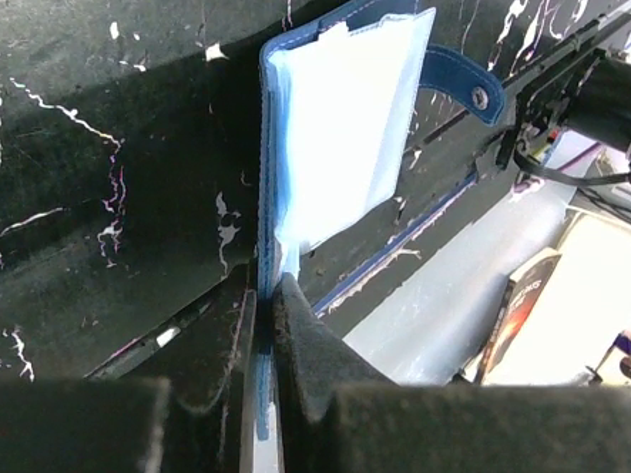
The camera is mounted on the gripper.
Can you tell how far the point at column 569, row 304 is from the camera? Answer: Estimated at 91.8cm.
Which of the point at column 479, row 175 and the point at column 86, row 57 is the camera farther from? Answer: The point at column 479, row 175 is the farther one.
Which is more close to camera, the point at column 607, row 83 or the point at column 335, row 212? Answer: The point at column 335, row 212 is closer.
please estimate depth for the point at column 54, row 32 Answer: Roughly 11.7cm.
Give me the depth of the point at column 136, row 16. Answer: Around 13.1cm.
how far away is the point at column 136, row 16 from the point at column 607, row 83 Answer: Somewhere around 39.9cm.
Let me check the distance from the point at column 335, row 212 to the point at column 86, row 57. Answer: My estimate is 12.0cm.
What is the distance between the point at column 569, row 304 and the point at column 479, row 175, measured point to point? Answer: It's about 60.3cm.
